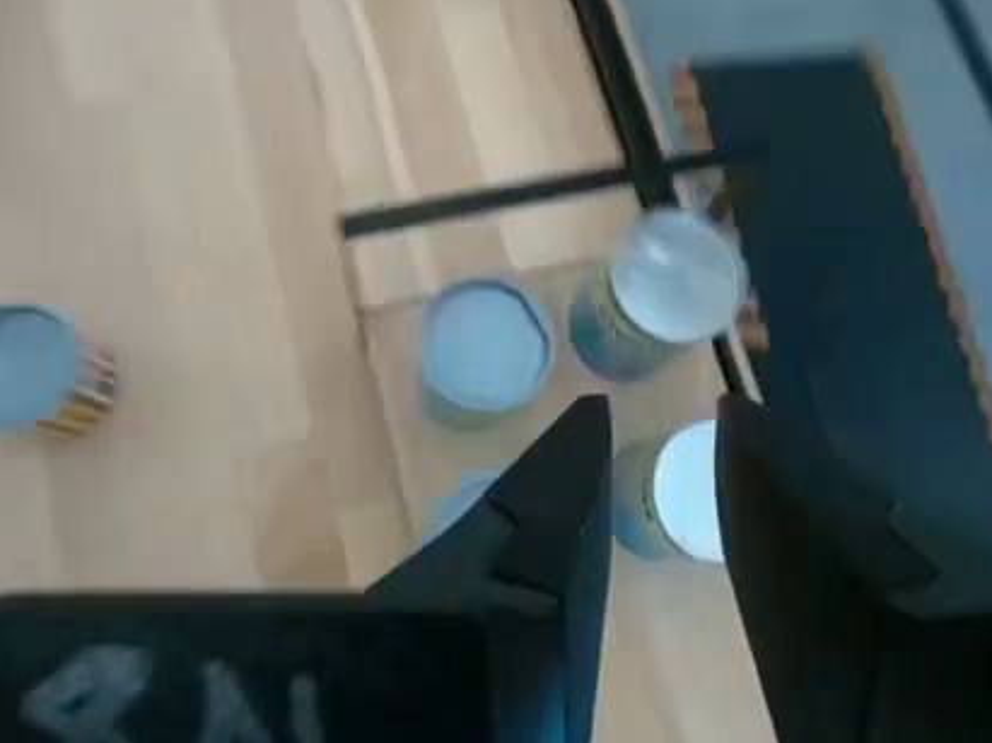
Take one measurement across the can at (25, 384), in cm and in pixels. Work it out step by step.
Real size ≈ 6.3 cm
Opposite edges: (20, 430), (36, 306)
Size in the image = √((36 - 20)² + (430 - 306)²) = 125 px
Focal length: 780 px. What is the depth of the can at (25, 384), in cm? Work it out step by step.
Depth = focal length · real size / size in the image = 780 · 6.3 / 125 = 39.3 cm
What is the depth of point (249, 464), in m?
0.446
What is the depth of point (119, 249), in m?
0.463
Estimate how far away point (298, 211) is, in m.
0.492
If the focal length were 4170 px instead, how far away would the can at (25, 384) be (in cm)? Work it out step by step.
Depth = focal length · real size / size in the image = 4170 · 6.3 / 125 = 210.2 cm
